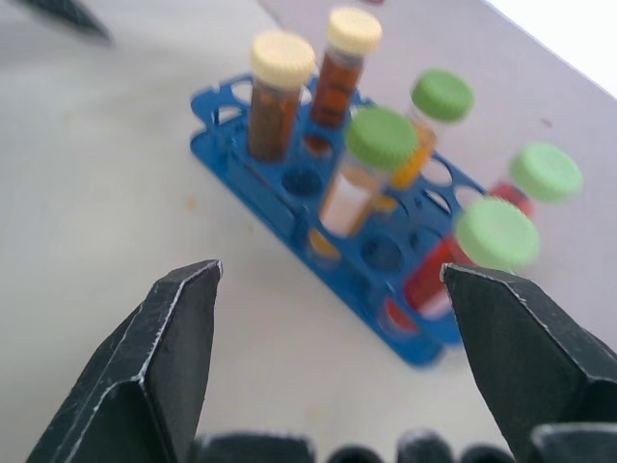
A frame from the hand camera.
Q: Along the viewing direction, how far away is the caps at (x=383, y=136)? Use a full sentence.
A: The caps at (x=383, y=136) lies at roughly 0.175 m from the camera.
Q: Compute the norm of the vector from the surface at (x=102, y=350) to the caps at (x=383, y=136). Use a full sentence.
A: The estimated distance from the caps at (x=383, y=136) to the surface at (x=102, y=350) is 0.147 m.
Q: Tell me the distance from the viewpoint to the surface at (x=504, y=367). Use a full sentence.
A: The surface at (x=504, y=367) is at a depth of 0.076 m.
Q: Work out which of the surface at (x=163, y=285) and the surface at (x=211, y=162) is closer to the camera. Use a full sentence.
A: Of the surface at (x=163, y=285) and the surface at (x=211, y=162), the shallower in depth is the surface at (x=163, y=285).
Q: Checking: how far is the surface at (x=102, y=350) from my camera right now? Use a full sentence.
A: Relative to the camera, the surface at (x=102, y=350) sits at a depth of 0.062 m.
